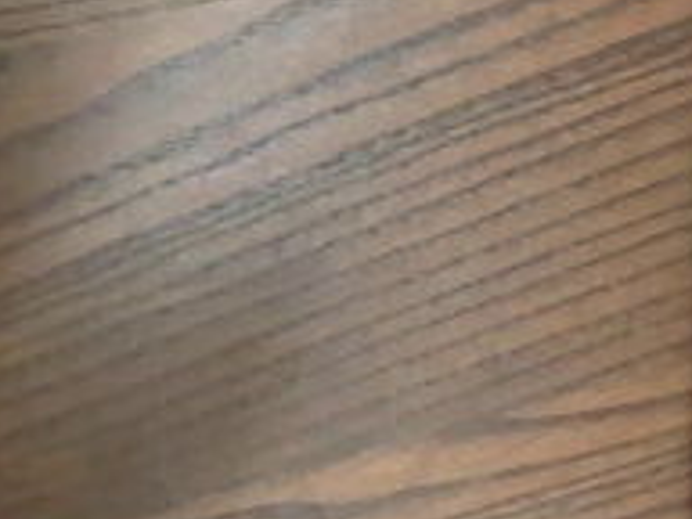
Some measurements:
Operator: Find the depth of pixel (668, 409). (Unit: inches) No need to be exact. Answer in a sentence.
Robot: The z-distance from the camera to pixel (668, 409) is 13 inches.
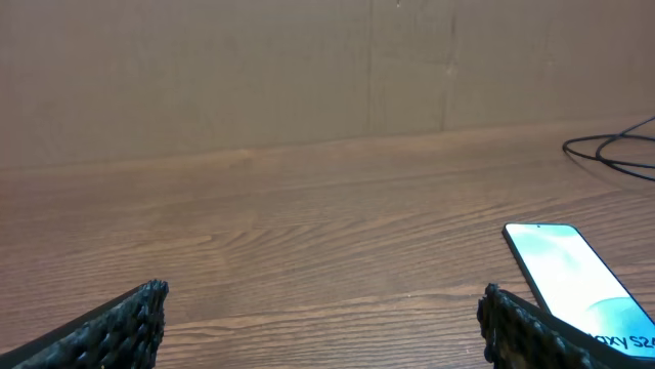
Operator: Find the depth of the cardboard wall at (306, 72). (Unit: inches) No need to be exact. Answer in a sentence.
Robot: The z-distance from the camera to the cardboard wall at (306, 72) is 22 inches.
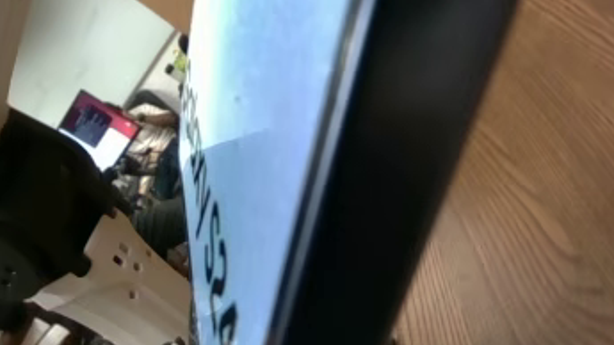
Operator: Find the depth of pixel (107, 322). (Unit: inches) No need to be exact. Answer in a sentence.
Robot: The z-distance from the camera to pixel (107, 322) is 15 inches.
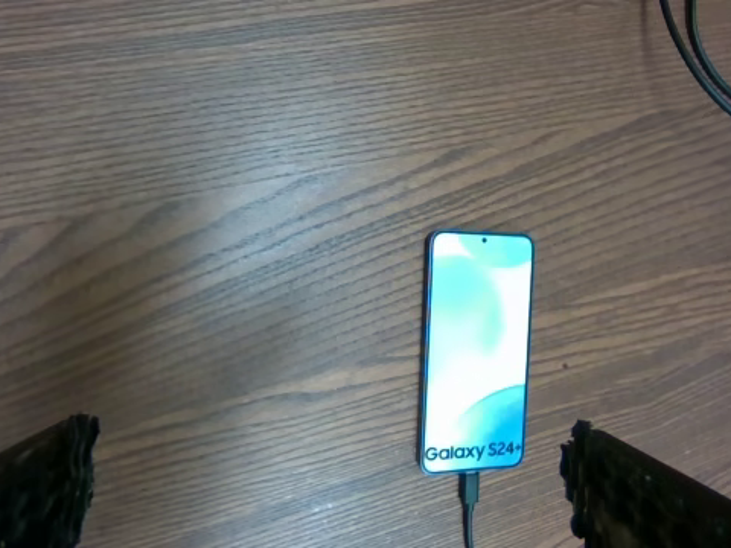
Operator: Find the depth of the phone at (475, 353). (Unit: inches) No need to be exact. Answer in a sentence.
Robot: The z-distance from the camera to the phone at (475, 353) is 13 inches.
